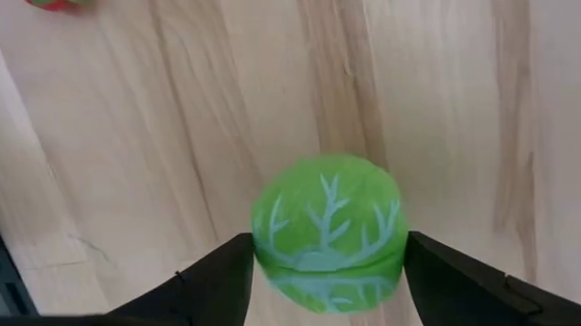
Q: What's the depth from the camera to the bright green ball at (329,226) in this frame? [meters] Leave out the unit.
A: 0.092
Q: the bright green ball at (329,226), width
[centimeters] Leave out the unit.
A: 4.4
